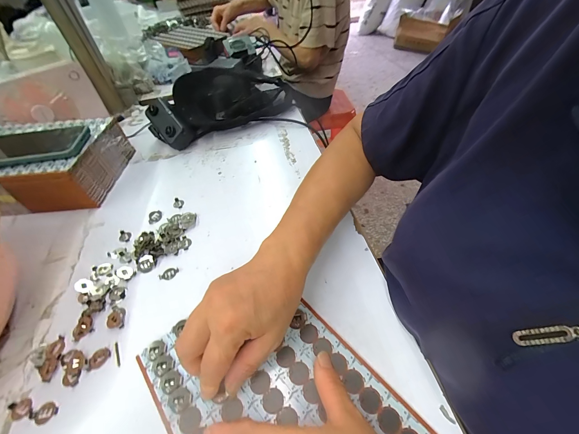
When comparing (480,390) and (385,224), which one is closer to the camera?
(480,390)

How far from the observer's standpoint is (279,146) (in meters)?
0.483

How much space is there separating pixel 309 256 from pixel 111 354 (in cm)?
22.2

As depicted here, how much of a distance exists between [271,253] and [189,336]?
96 mm

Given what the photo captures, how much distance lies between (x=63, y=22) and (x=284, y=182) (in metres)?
0.526

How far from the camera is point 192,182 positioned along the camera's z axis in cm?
43.3

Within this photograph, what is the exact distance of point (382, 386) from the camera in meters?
0.224

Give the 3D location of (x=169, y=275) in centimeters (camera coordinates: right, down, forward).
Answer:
(-14.7, 7.1, 32.0)

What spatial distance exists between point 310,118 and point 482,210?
3.326 feet

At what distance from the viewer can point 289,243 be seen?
0.824 feet

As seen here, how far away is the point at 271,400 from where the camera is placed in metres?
0.225

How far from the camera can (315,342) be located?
0.827 feet

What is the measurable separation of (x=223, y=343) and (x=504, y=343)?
0.189 m

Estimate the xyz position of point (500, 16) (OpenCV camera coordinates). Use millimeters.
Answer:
(146, -139, 182)

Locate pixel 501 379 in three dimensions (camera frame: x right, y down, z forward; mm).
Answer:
(131, 100, 163)

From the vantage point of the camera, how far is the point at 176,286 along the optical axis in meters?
0.310

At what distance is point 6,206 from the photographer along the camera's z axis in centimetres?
40.6

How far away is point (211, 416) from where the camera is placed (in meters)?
0.222

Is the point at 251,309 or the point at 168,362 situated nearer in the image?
the point at 251,309

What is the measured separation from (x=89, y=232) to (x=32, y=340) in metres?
0.147

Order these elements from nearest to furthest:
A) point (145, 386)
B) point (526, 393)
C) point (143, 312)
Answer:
point (526, 393) → point (145, 386) → point (143, 312)

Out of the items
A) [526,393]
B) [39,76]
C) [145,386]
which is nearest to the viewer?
[526,393]

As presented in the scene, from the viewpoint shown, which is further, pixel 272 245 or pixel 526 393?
pixel 272 245
